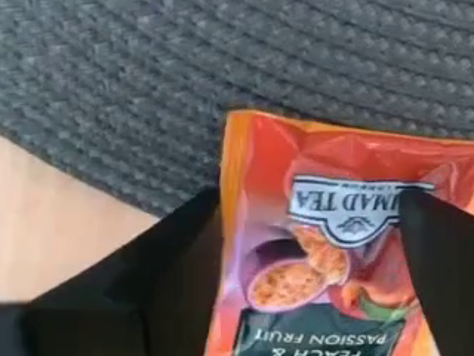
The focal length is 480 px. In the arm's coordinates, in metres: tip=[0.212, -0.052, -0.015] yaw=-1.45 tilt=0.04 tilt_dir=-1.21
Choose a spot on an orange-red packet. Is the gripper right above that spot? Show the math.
Orange-red packet: pixel (237, 245)
Going straight down, the gripper lands at: (316, 212)
Offset right in the image ≈ -0.017 m
Offset up in the image ≈ -0.003 m
Image right, in the arm's axes = (cos(yaw), sin(yaw)) = (cos(-1.45), sin(-1.45)) = (0.121, -0.993)
Image up, in the arm's axes = (-sin(yaw), cos(yaw)) = (0.993, 0.121)
Move = offset right × image right + offset up × image up = -0.017 × (0.121, -0.993) + (-0.003) × (0.993, 0.121) = (-0.005, 0.017) m
Target = tip + move = (0.212, -0.052) + (-0.005, 0.017) = (0.207, -0.035) m
Length of the move = √((-0.005)² + 0.017²) = 0.018 m
Lined up (within 0.02 m)? 0.018 < 0.02, so yes
